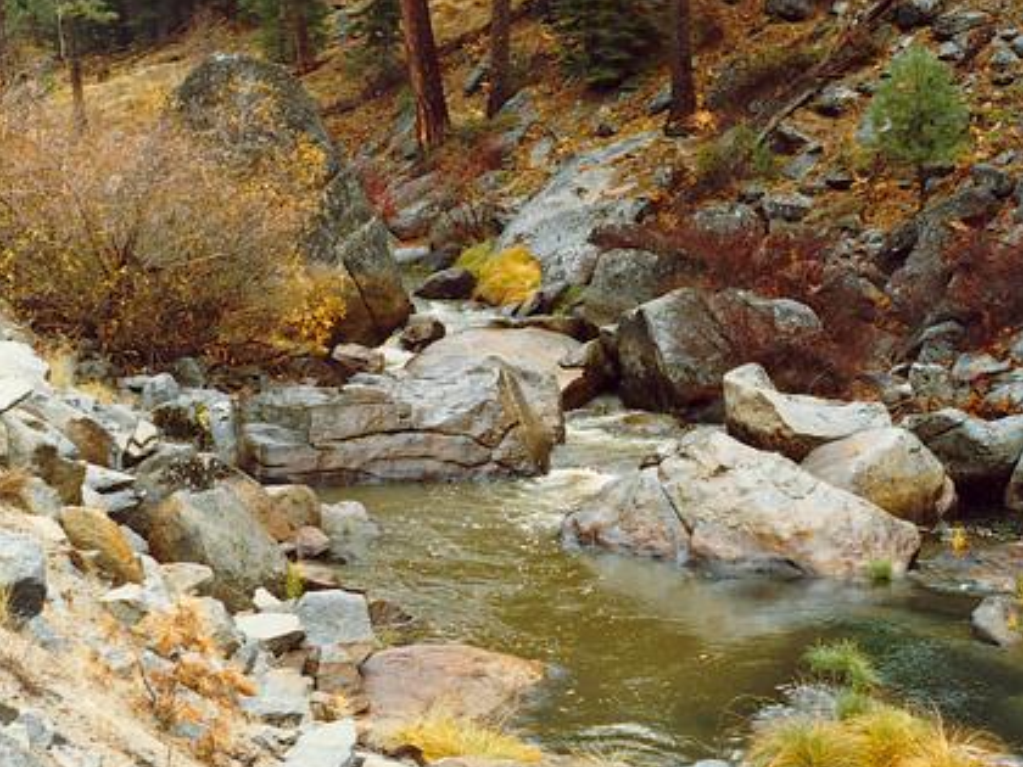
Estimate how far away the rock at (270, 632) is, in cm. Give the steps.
Edges: (236, 629), (304, 629)
Physical size ≈ 37.6 cm
Size in the image = 304 - 236 = 68 px
Focal length ≈ 1390 px
Distance = focal length × physical size / size in the image = 1390 × 37.6 / 68 = 768.6 cm
